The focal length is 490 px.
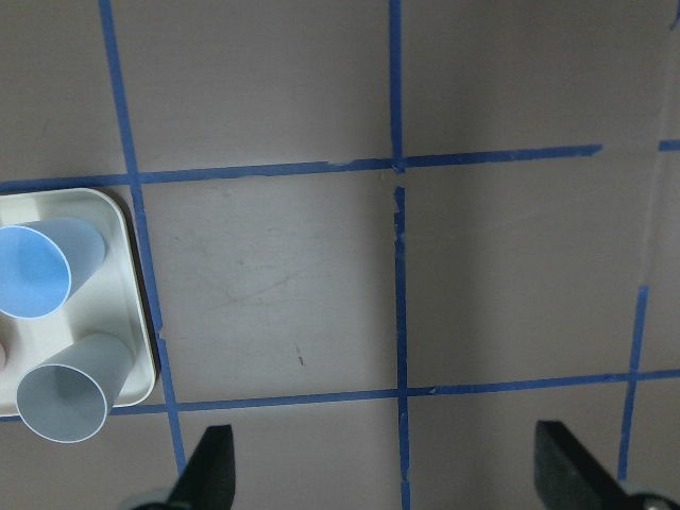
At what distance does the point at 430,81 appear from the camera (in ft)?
1.40

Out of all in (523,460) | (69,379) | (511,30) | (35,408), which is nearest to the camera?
(511,30)

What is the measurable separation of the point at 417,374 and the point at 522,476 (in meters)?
0.18

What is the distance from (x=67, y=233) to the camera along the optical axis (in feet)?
1.41

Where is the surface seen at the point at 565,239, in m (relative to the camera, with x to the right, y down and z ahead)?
(0.212, -0.014, 0.471)

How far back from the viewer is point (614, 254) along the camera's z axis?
476 mm

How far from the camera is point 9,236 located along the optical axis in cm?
41.3

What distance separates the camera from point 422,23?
41.3 cm

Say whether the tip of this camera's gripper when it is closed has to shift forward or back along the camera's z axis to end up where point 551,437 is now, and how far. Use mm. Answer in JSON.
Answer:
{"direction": "back", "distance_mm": 26}

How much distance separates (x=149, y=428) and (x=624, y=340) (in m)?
0.51

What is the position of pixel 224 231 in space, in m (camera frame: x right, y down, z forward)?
(-0.113, -0.022, 0.462)

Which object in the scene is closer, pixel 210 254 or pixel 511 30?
pixel 511 30

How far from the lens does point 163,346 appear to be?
49.6cm

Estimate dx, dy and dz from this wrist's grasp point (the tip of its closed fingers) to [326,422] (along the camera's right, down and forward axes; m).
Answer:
(-0.031, 0.121, 0.364)

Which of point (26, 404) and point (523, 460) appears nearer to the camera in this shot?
point (26, 404)

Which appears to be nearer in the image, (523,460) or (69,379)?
(69,379)

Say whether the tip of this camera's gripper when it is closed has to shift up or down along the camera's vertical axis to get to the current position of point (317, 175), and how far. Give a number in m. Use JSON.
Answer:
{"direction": "up", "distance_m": 0.130}

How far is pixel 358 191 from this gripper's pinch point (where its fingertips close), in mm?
315

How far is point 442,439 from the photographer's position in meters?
0.53

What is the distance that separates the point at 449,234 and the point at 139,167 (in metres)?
0.29

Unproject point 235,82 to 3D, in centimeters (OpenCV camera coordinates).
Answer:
(-9.4, -14.8, 42.4)

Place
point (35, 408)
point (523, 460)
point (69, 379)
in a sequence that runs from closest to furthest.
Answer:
point (35, 408) < point (69, 379) < point (523, 460)

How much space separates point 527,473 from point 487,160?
1.158 feet

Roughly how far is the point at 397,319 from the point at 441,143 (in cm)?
17.5

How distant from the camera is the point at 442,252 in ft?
1.55

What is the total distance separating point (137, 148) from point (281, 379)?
264 mm

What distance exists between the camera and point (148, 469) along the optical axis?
1.766ft
